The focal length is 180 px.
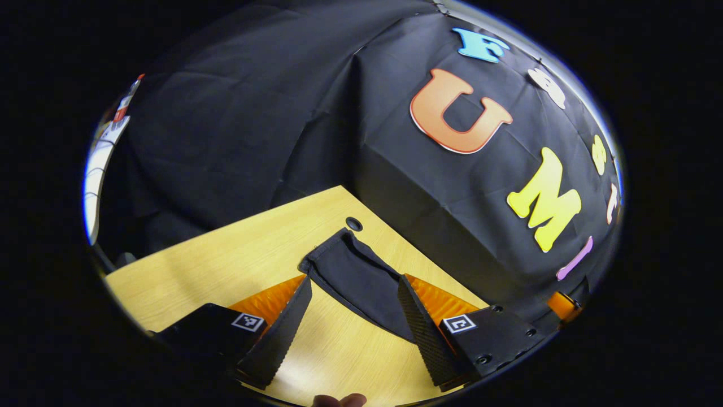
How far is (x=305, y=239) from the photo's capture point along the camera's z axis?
34.5cm

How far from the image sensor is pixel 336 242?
381 mm

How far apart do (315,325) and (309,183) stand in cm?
58.8

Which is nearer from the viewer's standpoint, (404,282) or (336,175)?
(404,282)

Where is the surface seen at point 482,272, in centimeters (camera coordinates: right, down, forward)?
(46.3, 28.1, 53.2)

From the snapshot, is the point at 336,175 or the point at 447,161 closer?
the point at 447,161

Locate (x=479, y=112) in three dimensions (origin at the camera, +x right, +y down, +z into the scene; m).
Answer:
(0.390, -0.353, 0.419)

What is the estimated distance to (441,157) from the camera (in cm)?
50.0

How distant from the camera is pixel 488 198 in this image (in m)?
0.471

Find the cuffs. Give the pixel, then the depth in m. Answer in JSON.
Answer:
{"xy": [330, 257], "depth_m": 0.335}

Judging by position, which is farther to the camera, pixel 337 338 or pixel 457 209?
pixel 457 209

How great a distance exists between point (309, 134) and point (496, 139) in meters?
0.649

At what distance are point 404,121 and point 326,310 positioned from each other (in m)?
0.595

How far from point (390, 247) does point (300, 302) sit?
43.7 centimetres

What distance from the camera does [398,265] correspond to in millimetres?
468

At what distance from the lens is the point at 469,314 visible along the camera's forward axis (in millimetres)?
66

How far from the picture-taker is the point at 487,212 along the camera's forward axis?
480 mm

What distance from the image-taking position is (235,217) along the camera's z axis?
0.676 metres
